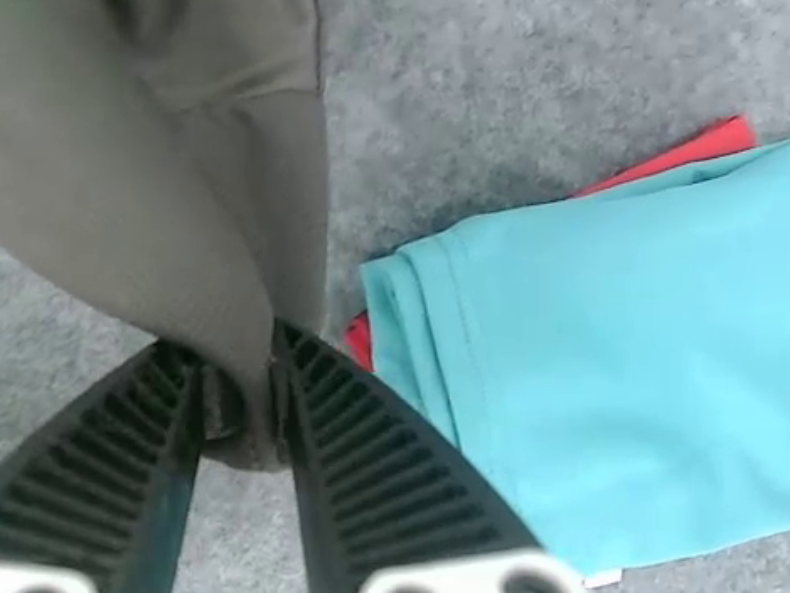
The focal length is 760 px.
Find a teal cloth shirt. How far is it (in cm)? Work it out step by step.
Position in the image: (612, 346)
Edge pixels: (579, 200), (667, 560)
Apparent size = √((667 − 579)² + (560 − 200)²) = 371 px
Physical size ≈ 13.6 cm
Distance = focal length × physical size / apparent size = 760 × 13.6 / 371 = 27.9 cm
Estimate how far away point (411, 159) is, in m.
0.27
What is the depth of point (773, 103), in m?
0.29
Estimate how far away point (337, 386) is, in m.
0.12
